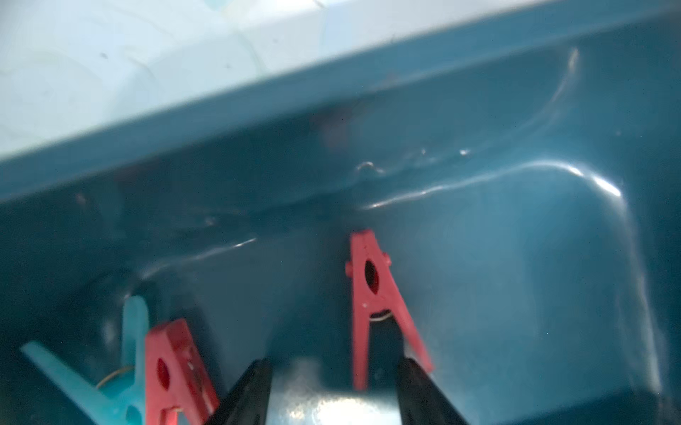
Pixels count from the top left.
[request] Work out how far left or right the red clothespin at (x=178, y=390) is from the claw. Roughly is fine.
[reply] 5 cm left.
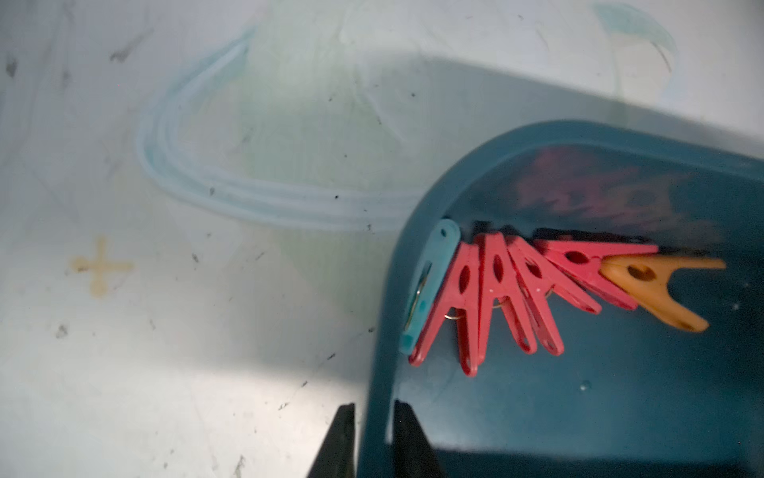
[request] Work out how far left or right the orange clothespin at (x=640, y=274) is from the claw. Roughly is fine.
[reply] 13 cm right.
